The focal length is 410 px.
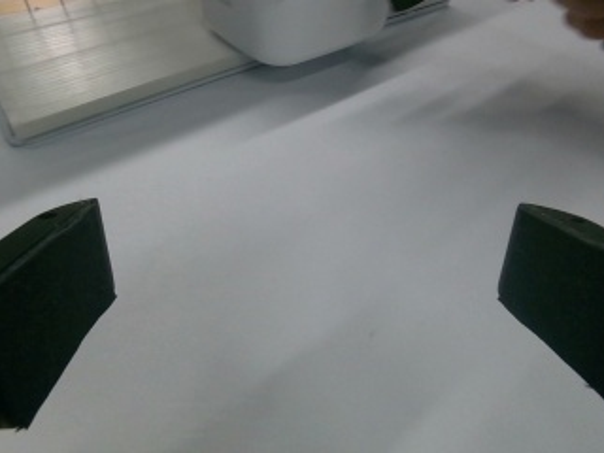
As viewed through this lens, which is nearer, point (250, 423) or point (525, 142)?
point (250, 423)

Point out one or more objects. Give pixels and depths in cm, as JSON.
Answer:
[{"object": "tub", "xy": [291, 29], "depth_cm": 25.0}]

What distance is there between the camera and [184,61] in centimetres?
27.2

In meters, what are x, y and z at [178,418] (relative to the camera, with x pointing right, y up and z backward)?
(-0.043, -0.066, -0.139)

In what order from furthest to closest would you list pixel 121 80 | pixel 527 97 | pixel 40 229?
pixel 527 97 → pixel 121 80 → pixel 40 229

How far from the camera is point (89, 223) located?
81 millimetres

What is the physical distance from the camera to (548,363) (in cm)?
16.4

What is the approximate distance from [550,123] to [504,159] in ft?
0.194

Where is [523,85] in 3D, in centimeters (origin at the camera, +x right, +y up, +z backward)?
(16.2, 10.3, -31.0)

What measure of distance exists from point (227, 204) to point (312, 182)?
48mm

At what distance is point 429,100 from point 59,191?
0.784ft

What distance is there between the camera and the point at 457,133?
26.4cm

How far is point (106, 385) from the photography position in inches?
5.65

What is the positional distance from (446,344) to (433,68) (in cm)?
22.9

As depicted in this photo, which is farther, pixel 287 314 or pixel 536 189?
pixel 536 189

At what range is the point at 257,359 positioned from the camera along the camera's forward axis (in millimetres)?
155

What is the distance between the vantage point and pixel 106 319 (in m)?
0.160

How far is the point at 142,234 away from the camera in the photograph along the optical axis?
191mm
